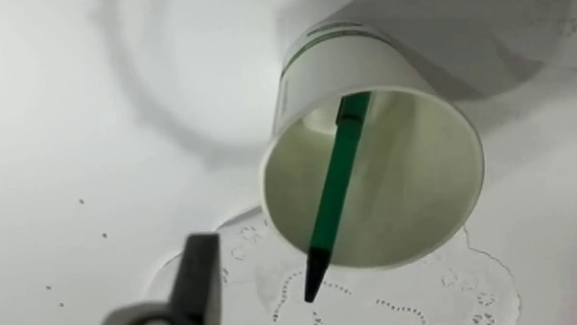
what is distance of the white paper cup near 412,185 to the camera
~0.299m.
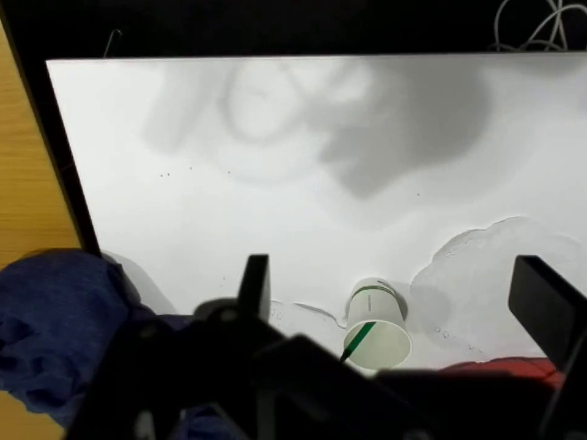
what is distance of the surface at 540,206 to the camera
~0.570m.
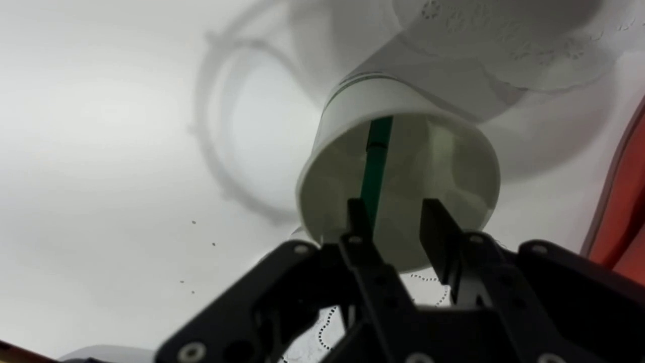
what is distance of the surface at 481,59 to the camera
~0.238m.
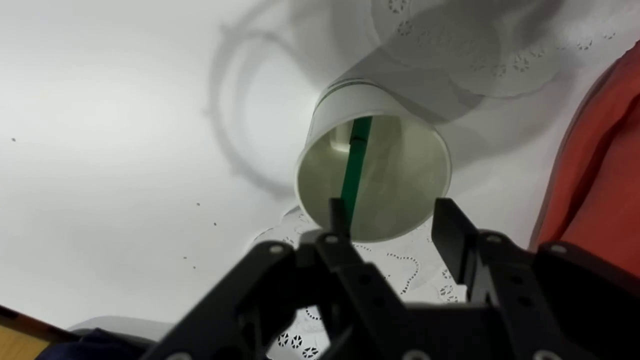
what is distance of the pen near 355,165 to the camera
~0.226m.
